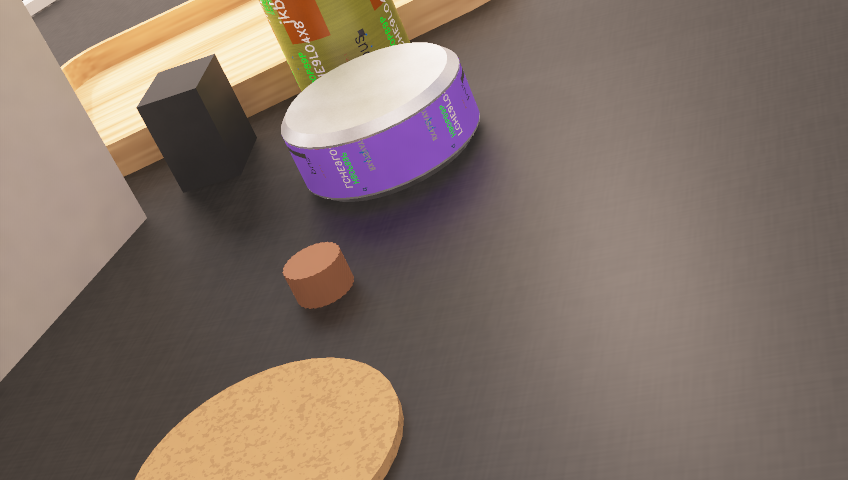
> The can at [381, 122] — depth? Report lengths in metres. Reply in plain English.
I'd estimate 0.51m.
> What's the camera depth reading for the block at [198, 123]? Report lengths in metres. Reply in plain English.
Somewhere near 0.59m.
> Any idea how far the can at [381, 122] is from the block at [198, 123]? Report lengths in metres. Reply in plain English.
0.12m or so.
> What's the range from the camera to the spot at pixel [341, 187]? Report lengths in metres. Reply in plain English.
0.53m, roughly.
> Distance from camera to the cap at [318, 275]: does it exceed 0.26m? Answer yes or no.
Yes
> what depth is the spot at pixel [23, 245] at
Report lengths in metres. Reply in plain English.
Its depth is about 0.54m.
